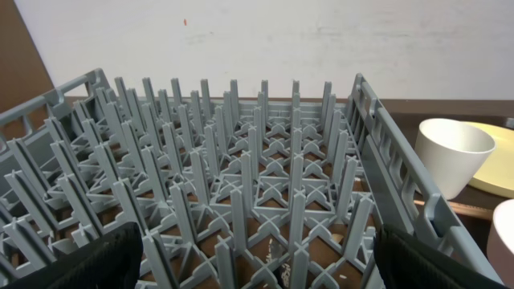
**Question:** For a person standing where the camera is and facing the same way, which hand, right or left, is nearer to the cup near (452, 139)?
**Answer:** right

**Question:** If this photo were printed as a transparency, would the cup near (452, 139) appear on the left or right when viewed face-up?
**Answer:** right

